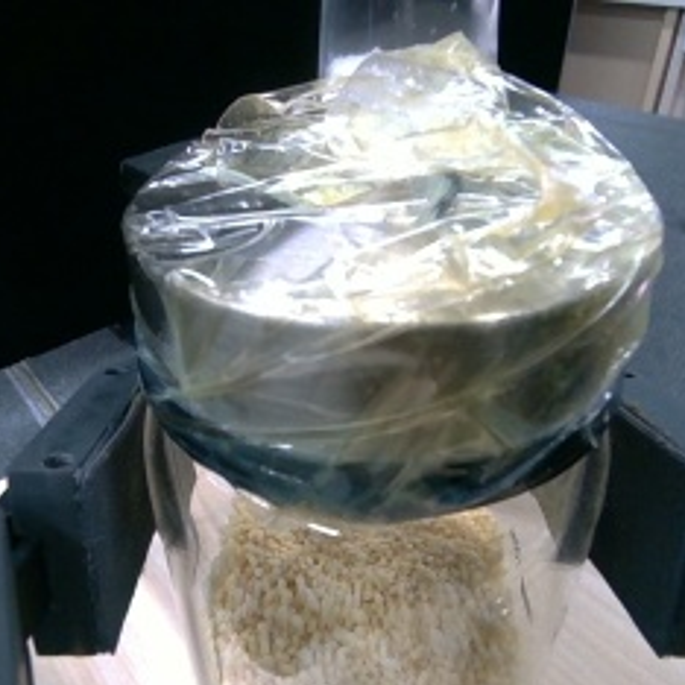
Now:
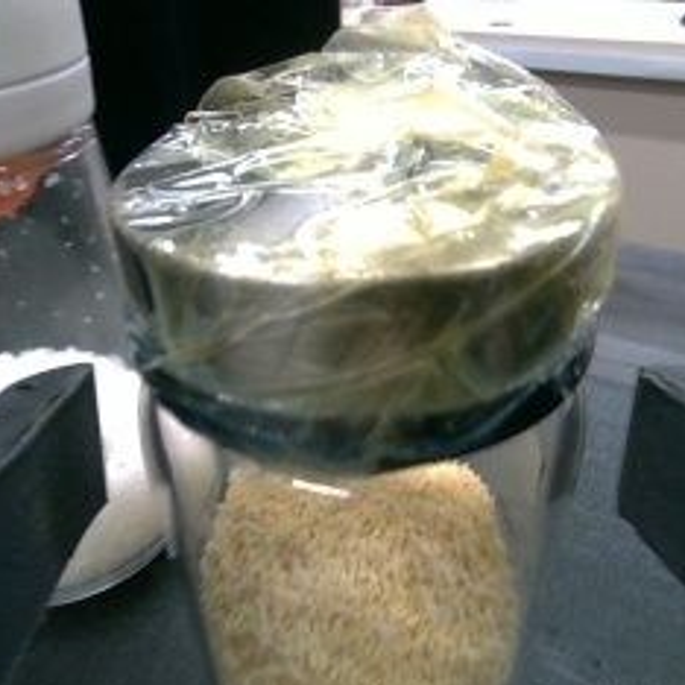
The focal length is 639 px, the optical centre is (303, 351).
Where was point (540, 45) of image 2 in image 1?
out of view
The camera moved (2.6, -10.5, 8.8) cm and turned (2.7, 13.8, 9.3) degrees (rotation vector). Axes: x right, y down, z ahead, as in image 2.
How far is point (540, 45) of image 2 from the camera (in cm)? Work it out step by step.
In image 1: out of view, so can't triangulate
Depth ≈ 132.2 cm
